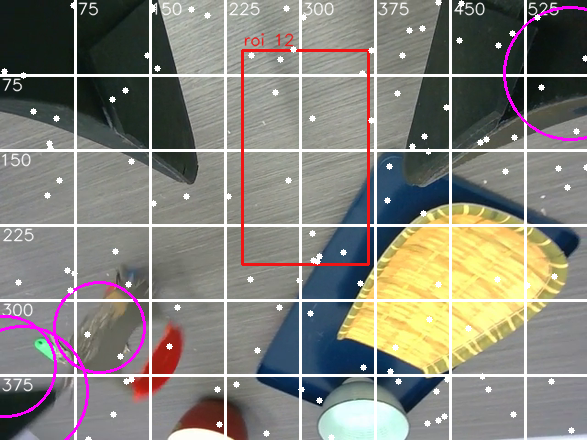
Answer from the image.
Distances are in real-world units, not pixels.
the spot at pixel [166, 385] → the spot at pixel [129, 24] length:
554 millimetres
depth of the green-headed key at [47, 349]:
521 millimetres
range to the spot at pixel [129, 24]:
93 millimetres
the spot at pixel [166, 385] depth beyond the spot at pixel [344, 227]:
170 millimetres
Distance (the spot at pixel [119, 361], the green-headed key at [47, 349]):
312 millimetres
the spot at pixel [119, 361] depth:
304 millimetres
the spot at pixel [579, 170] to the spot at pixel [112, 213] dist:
456 millimetres
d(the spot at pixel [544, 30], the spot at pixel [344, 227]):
301 millimetres
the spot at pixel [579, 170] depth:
311 millimetres
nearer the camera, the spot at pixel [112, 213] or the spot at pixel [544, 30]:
the spot at pixel [544, 30]
